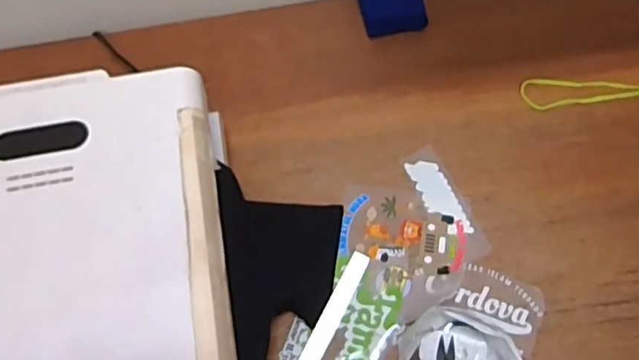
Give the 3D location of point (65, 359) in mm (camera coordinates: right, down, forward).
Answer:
(-282, 201, 657)

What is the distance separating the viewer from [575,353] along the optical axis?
77.7 cm

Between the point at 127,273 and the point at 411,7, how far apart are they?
0.656 meters

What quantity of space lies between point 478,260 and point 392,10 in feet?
1.529

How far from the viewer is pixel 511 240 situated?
0.854 metres

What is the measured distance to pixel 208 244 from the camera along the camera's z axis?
2.327ft

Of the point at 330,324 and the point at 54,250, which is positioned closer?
the point at 54,250

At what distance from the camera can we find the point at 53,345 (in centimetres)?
66.4

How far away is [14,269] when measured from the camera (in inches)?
27.80

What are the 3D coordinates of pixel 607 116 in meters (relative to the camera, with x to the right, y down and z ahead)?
(0.471, -0.104, 0.930)

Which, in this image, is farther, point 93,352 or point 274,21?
point 274,21

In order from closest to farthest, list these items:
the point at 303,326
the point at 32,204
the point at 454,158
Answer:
the point at 32,204 < the point at 303,326 < the point at 454,158

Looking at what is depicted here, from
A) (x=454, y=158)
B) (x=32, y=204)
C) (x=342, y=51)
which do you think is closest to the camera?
(x=32, y=204)

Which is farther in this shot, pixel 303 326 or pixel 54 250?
pixel 303 326

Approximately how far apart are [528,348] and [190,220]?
1.598 ft

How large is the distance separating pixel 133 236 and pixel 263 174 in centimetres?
25.7

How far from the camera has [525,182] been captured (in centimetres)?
89.7

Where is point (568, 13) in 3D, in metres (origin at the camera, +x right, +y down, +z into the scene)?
(0.446, -0.296, 1.040)

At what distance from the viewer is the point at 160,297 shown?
2.273ft

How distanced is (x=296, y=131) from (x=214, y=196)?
0.252 m

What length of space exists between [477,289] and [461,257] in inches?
2.09

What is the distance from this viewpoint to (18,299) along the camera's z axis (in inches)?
27.16

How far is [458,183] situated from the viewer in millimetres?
910
